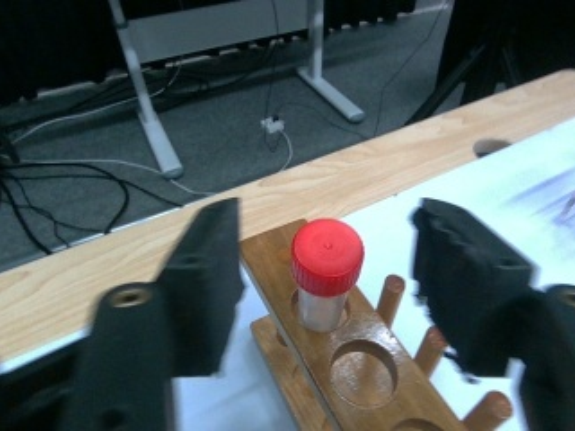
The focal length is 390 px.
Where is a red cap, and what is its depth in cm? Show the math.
Pixel: (327, 248)
Opposite edges: (327, 219), (327, 295)
Span in the image = 295 − 219 = 76 px
True span ≈ 2.2 cm
Depth = focal length × true span / span in the image = 390 × 2.2 / 76 = 11.3 cm
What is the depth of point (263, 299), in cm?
15.9
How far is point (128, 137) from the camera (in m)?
1.504
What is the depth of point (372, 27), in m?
2.277
